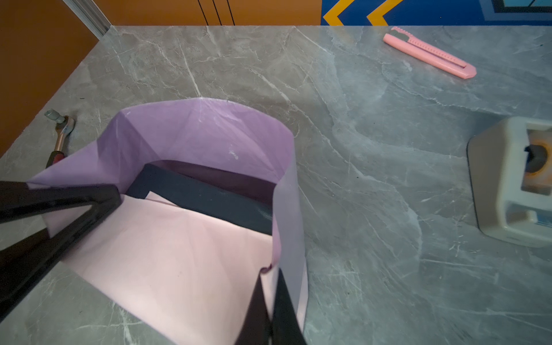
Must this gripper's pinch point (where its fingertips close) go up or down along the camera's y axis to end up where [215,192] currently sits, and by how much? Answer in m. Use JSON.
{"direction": "up", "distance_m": 0.034}

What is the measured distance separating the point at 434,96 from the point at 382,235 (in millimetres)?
213

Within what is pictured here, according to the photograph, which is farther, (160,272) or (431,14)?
(431,14)

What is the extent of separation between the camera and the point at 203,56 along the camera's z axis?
0.41 metres

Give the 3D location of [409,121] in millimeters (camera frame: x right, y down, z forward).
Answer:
(199, -59, 274)

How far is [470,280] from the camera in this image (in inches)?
7.63

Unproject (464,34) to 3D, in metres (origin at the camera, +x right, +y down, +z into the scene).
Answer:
(0.325, -0.205, 0.322)

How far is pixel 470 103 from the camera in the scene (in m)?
0.27

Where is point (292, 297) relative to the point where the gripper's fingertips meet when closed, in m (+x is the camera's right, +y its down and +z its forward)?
(0.013, 0.015, 0.008)

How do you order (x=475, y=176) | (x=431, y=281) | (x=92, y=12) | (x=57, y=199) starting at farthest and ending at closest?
1. (x=92, y=12)
2. (x=475, y=176)
3. (x=431, y=281)
4. (x=57, y=199)

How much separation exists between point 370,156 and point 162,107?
0.814ft

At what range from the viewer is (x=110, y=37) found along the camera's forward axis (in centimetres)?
50.9

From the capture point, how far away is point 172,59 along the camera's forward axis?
42.6cm

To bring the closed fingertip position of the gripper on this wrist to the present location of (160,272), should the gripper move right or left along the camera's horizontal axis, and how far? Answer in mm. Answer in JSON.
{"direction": "left", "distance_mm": 59}

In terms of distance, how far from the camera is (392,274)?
0.676ft

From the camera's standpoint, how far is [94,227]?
0.12m

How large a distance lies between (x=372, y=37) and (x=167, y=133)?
15.41 inches

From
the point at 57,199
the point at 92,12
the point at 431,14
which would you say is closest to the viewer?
the point at 57,199

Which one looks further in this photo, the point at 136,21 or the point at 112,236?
the point at 136,21

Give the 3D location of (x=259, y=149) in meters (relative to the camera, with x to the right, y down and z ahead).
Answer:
(-0.008, -0.011, 0.140)

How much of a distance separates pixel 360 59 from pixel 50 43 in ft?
2.33

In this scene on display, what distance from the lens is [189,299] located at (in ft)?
0.32

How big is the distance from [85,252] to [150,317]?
60 millimetres

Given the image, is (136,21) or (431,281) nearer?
(431,281)

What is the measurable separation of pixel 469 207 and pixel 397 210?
76 millimetres

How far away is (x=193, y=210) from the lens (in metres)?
0.13

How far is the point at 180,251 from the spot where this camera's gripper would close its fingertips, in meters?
0.05
